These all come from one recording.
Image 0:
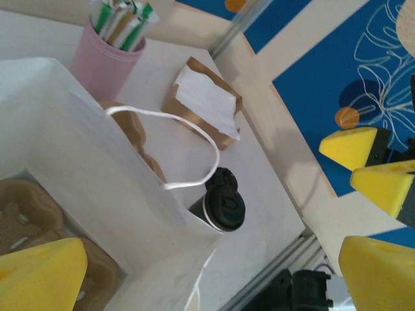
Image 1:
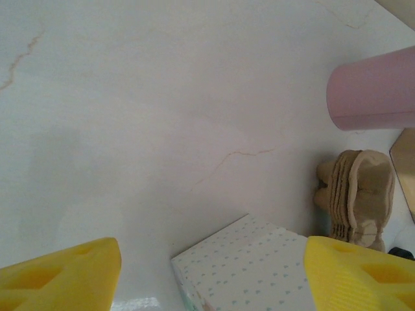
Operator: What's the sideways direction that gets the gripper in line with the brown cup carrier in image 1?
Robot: Right
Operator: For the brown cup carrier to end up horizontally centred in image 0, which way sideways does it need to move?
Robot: Right
